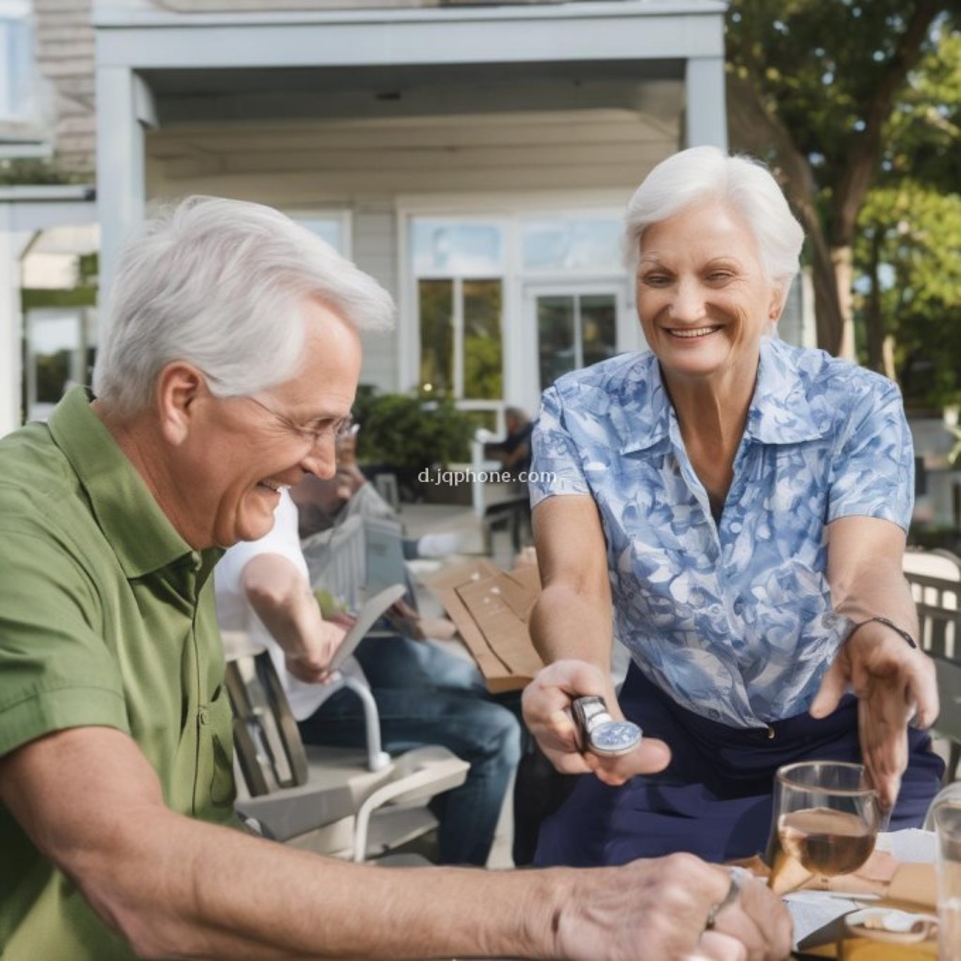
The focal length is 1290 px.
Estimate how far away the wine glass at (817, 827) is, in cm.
146.8
